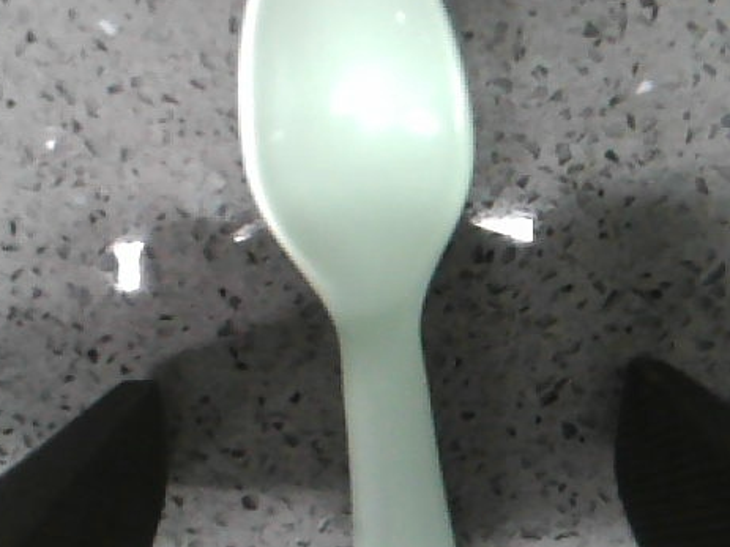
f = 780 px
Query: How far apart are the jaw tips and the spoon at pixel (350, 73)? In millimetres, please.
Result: The gap is 53 millimetres.
